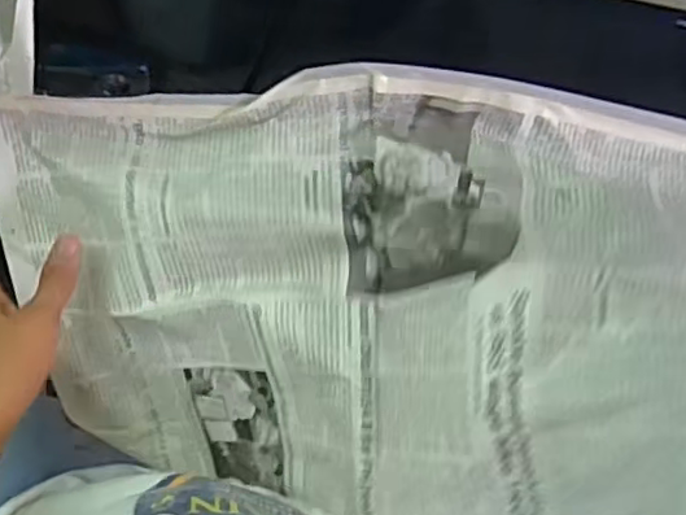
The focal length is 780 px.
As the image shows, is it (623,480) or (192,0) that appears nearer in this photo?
(623,480)

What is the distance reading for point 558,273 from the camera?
42.4 cm

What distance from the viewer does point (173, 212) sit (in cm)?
49.5

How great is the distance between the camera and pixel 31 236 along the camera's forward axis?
0.53 metres

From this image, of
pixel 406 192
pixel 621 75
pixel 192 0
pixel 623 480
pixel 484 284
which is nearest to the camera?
pixel 623 480

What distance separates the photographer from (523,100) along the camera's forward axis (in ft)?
1.64

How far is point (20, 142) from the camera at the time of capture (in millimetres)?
517

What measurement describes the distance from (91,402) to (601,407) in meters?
0.36

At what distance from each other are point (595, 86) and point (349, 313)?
9.45 inches

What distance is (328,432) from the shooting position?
0.48m

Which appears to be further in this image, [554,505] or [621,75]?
[621,75]

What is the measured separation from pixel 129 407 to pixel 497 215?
0.971ft

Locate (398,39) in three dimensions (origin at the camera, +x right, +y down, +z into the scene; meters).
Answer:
(0.039, -0.163, 0.629)

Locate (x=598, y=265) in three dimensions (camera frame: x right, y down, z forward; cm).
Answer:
(12.9, 0.6, 42.9)

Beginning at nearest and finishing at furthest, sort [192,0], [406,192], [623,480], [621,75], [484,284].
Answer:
1. [623,480]
2. [484,284]
3. [406,192]
4. [621,75]
5. [192,0]

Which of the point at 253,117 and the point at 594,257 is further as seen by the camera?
the point at 253,117

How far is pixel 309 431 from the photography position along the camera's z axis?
496 millimetres

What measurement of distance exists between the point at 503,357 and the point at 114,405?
0.982ft

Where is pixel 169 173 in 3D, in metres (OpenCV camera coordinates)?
(-0.113, -0.053, 0.500)

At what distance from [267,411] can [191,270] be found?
107mm

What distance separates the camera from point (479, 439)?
1.358 feet

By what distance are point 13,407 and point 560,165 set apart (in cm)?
36.1

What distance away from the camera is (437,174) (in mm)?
482
